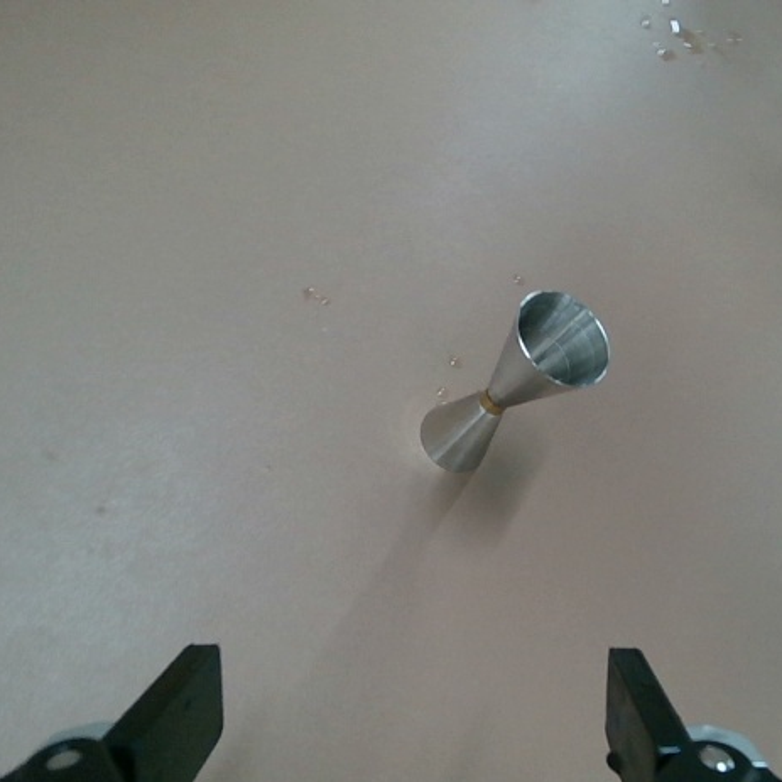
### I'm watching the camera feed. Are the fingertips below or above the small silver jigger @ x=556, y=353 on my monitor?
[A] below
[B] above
A

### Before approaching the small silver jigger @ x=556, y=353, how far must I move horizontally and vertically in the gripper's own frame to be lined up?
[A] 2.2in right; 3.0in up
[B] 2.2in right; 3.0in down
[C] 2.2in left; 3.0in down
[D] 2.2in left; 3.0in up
A

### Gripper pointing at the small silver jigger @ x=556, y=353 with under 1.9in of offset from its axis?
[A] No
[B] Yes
A

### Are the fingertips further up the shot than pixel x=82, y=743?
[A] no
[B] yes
B

